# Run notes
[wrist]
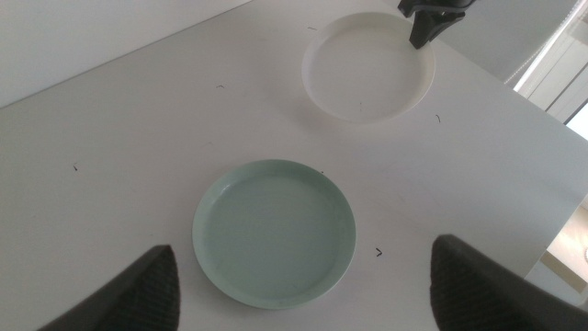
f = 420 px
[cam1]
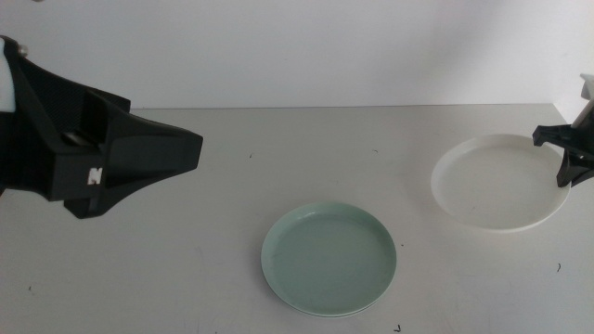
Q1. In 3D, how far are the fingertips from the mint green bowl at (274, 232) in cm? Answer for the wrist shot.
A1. 40.1 cm

